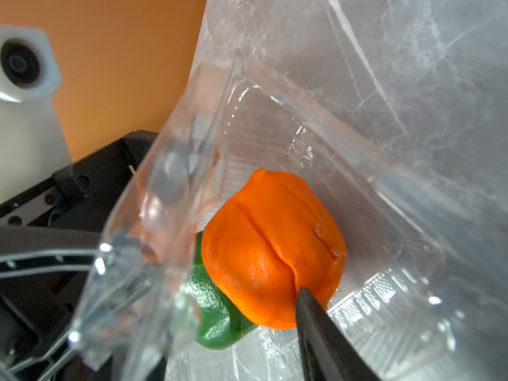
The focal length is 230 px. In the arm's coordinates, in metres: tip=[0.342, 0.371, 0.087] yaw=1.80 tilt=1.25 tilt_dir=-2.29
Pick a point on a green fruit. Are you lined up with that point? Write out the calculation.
Green fruit: pixel (225, 325)
Going straight down, the gripper lands at: (285, 300)
Offset right in the picture ≈ -0.043 m
Offset up in the picture ≈ -0.015 m
Picture right, in the arm's axes = (cos(yaw), sin(yaw)) = (cos(1.80), sin(1.80)) = (-0.227, 0.974)
Picture up, in the arm's axes = (-sin(yaw), cos(yaw)) = (-0.974, -0.227)
Move = offset right × picture right + offset up × picture up = -0.043 × (-0.227, 0.974) + (-0.015) × (-0.974, -0.227) = (0.024, -0.038) m
Goal = tip + move = (0.342, 0.371) + (0.024, -0.038) = (0.366, 0.333) m
Distance to move = √(0.024² + (-0.038)²) = 0.045 m
Lined up (within 0.02 m)? 0.045 ≥ 0.02, so no
